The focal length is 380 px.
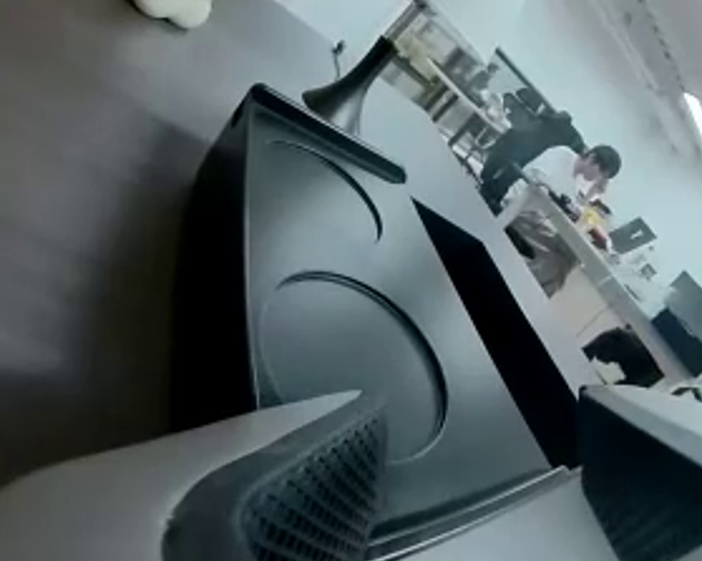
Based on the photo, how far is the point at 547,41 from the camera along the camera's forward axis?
2903 millimetres

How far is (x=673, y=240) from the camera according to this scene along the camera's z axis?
126.14 inches

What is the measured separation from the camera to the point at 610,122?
138.51 inches

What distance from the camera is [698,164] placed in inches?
118.41

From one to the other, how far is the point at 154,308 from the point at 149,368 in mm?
33

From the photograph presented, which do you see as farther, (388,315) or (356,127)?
(356,127)

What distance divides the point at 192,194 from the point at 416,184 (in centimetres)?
36.9

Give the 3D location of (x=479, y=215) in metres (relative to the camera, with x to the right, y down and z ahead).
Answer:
(0.233, -0.117, 0.667)

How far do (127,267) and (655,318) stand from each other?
145.2 cm

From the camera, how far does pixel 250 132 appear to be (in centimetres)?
20.7

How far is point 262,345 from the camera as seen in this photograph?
150 mm

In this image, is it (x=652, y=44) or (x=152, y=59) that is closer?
(x=152, y=59)

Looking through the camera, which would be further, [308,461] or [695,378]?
[695,378]

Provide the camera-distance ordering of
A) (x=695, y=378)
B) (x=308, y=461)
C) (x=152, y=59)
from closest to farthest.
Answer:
(x=308, y=461)
(x=152, y=59)
(x=695, y=378)

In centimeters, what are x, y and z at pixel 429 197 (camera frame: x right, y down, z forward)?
(11.4, -12.3, 55.6)

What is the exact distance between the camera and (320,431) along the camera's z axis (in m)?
0.097

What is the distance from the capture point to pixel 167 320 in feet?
0.665

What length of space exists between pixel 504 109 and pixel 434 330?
11.661ft

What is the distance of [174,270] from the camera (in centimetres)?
22.3

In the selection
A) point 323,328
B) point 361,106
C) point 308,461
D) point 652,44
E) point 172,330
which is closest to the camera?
point 308,461

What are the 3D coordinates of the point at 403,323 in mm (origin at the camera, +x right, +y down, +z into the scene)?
(25, 22, 192)

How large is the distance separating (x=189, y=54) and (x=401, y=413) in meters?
0.413

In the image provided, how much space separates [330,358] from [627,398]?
10.9 centimetres
